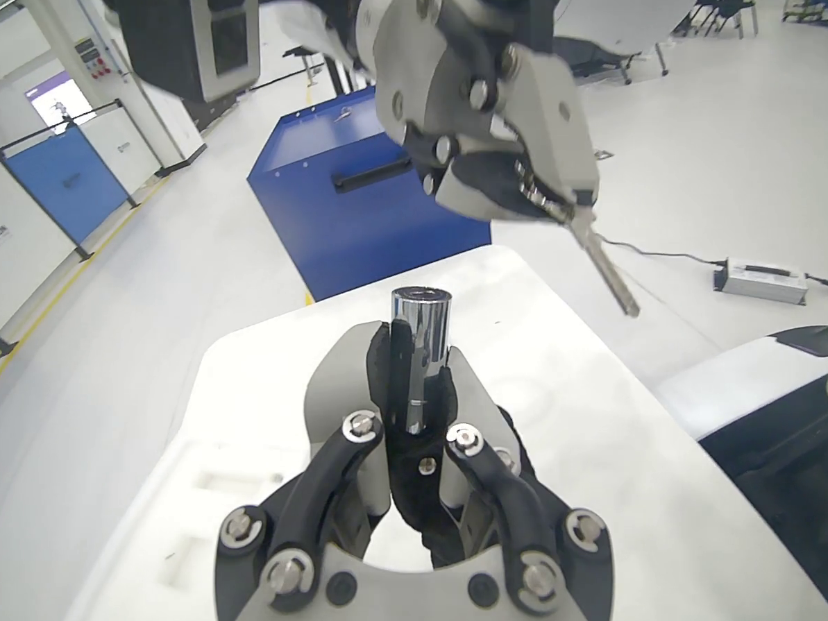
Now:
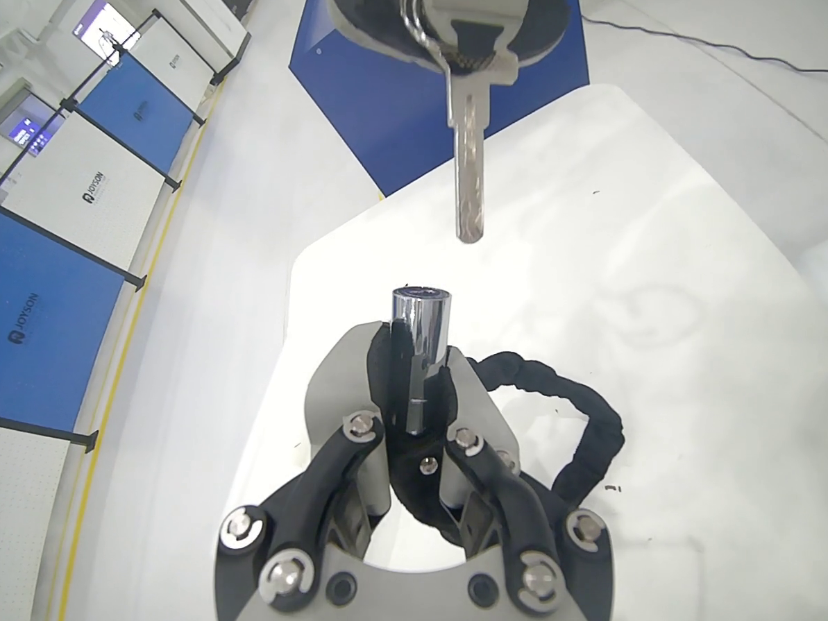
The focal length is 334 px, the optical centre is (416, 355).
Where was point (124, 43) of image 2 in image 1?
[76, 118]
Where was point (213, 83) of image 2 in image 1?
[157, 175]
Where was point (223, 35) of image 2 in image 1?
[180, 138]
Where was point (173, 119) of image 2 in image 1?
[104, 195]
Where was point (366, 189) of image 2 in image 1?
[292, 296]
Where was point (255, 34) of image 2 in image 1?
[211, 147]
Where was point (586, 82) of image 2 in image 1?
[489, 242]
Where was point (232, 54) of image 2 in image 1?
[184, 156]
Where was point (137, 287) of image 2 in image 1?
[1, 353]
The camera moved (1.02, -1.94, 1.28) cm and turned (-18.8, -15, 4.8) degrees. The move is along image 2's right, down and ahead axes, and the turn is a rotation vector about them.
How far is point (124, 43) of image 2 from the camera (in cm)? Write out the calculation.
Match in image 1: (76, 118)
Lens distortion: too large to triangulate
Depth ≈ 336.7 cm
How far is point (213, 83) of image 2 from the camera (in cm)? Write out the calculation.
Match in image 1: (157, 175)
Lens distortion: too large to triangulate
Depth ≈ 458.3 cm
